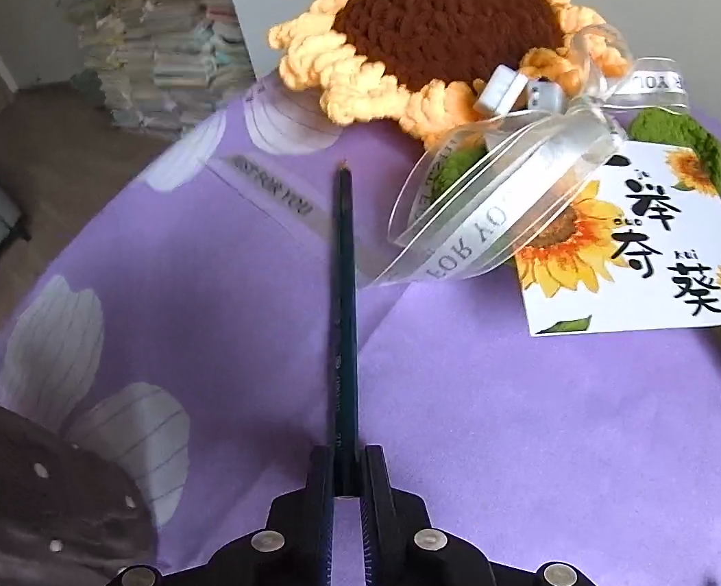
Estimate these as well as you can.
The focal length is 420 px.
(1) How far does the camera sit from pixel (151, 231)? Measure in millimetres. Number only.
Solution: 196
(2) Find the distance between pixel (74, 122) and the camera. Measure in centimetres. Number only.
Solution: 150.4
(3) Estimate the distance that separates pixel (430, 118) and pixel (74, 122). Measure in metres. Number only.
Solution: 2.015
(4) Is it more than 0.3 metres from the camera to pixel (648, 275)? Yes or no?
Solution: no
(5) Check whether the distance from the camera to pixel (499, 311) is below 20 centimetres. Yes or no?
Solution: yes
